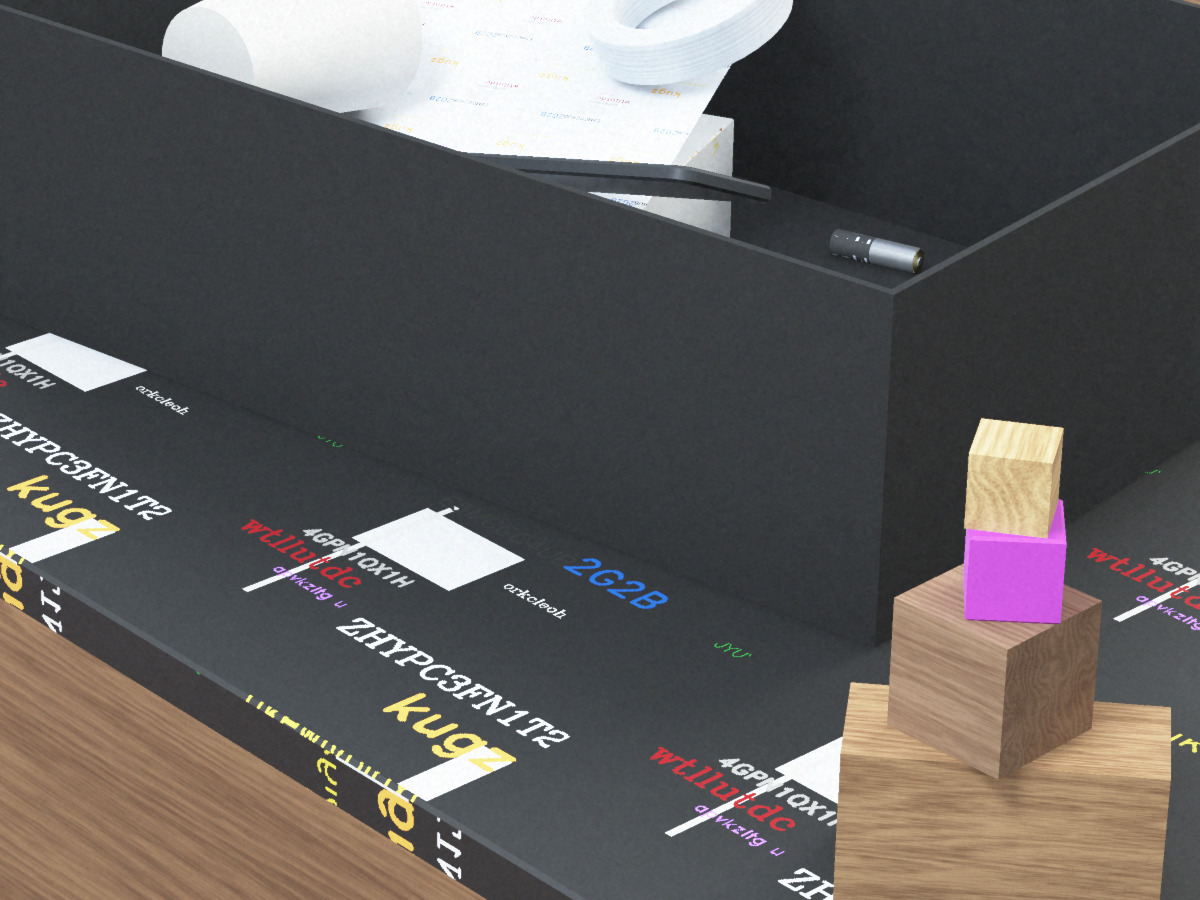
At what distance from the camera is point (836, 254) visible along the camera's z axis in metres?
2.133

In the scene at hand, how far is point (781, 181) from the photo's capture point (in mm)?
2219

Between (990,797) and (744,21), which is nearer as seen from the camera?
(990,797)

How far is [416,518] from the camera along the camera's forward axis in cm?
186.1

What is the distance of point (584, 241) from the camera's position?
178.1 centimetres

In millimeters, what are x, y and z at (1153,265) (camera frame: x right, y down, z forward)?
(259, -86, 1860)

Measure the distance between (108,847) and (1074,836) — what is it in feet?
5.600

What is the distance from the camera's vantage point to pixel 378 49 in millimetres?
2001

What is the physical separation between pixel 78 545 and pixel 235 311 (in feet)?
0.558

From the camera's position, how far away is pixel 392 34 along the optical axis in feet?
6.580

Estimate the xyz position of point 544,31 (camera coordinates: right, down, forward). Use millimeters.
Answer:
(-29, -221, 2101)

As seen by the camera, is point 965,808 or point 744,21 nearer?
point 965,808

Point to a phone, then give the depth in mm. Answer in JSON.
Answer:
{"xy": [636, 178], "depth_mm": 1863}

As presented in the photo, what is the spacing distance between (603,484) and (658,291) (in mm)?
109

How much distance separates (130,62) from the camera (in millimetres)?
1930

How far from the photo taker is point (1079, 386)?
6.023ft

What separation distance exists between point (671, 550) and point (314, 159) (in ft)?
0.835

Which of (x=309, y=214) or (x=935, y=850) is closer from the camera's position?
(x=935, y=850)
